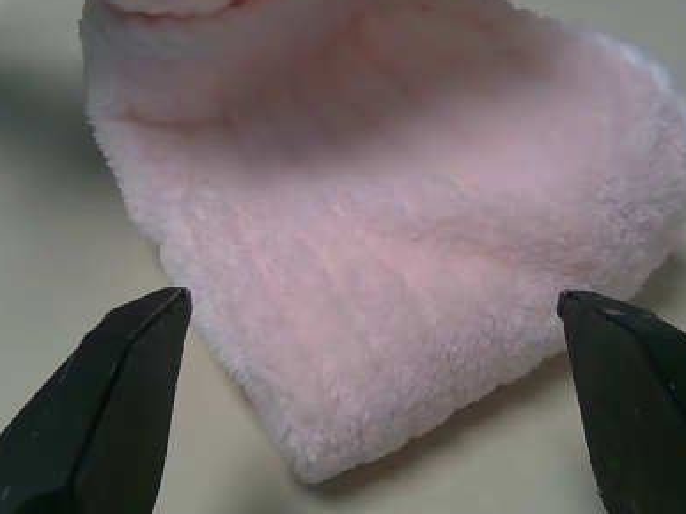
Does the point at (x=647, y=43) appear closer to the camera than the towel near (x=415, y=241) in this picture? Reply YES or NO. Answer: NO
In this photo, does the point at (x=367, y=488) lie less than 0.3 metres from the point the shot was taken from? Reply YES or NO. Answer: YES
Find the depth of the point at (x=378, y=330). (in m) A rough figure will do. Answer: 0.16
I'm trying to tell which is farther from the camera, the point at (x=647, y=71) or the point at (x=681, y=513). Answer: point at (x=647, y=71)
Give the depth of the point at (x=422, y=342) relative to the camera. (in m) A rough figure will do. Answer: 0.16
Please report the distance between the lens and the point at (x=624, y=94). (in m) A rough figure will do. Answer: 0.18
